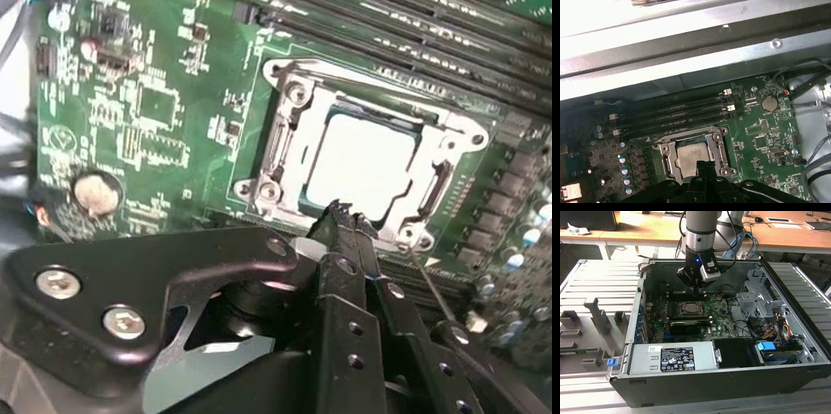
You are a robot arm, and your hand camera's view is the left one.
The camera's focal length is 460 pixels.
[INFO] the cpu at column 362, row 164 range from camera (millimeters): 202
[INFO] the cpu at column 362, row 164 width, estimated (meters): 0.04
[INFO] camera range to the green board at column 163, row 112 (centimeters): 20
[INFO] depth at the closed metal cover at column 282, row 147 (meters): 0.20
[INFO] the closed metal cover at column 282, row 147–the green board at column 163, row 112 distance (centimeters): 5
